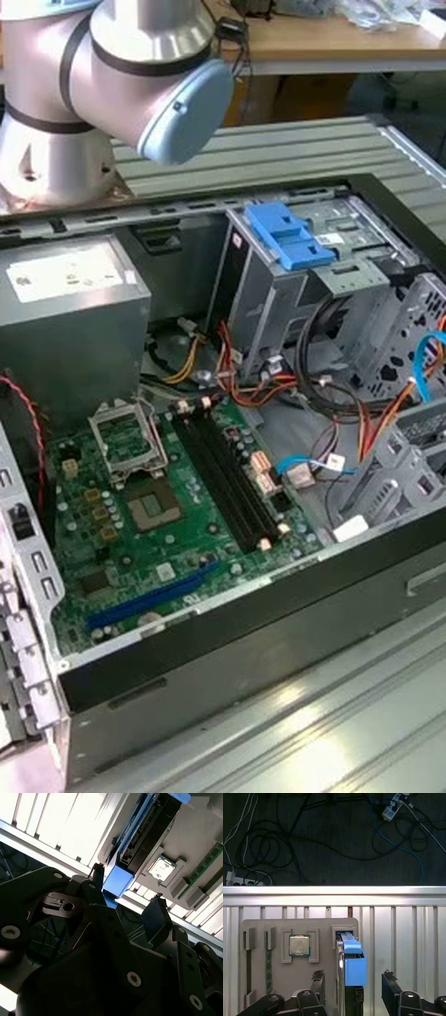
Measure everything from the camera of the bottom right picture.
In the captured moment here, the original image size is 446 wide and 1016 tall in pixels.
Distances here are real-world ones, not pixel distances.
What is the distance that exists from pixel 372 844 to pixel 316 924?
0.97 m

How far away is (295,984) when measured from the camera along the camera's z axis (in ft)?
1.05

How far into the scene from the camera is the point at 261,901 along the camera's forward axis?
33.4 cm

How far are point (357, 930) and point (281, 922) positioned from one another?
135mm

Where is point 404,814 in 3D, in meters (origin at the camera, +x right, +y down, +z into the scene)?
(0.450, -0.578, 1.173)

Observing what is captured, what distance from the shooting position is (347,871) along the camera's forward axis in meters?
1.16

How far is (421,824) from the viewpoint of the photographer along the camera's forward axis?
1174mm

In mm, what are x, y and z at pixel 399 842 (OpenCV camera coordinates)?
(418, -396, 1169)

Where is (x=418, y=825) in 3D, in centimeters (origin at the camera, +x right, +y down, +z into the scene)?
(54.4, -51.0, 117.3)

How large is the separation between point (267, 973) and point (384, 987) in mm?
233

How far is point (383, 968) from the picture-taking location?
1.086 feet

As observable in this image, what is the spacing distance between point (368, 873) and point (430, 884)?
1.349 ft

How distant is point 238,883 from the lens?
1136mm

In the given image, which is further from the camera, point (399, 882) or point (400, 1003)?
point (399, 882)

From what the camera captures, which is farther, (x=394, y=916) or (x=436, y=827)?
(x=436, y=827)

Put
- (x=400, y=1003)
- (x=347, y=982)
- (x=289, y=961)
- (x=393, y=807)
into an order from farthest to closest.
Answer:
(x=393, y=807), (x=289, y=961), (x=347, y=982), (x=400, y=1003)

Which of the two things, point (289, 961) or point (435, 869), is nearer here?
point (289, 961)

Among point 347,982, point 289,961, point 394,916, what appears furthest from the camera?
point 394,916

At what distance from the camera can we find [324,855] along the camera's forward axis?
3.799 ft

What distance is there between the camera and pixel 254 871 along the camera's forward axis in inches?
45.68

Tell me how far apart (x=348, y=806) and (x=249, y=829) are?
25.54 inches

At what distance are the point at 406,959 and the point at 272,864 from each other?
1.04 meters

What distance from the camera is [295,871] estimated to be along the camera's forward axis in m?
1.16
